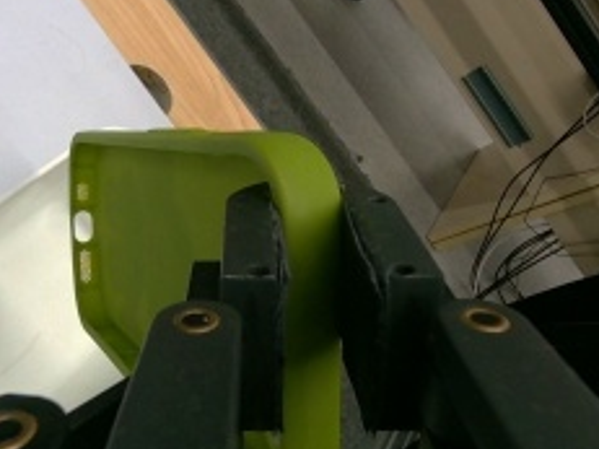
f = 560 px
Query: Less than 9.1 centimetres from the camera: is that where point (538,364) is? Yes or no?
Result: Yes.
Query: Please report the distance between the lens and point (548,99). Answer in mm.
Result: About 1304 millimetres.
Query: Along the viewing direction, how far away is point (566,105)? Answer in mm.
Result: About 1292 millimetres.
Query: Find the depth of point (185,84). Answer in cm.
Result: About 46.4 centimetres.
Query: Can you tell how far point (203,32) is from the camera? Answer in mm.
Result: About 1368 millimetres.
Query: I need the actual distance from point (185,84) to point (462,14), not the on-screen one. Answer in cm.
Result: About 103.0 centimetres.
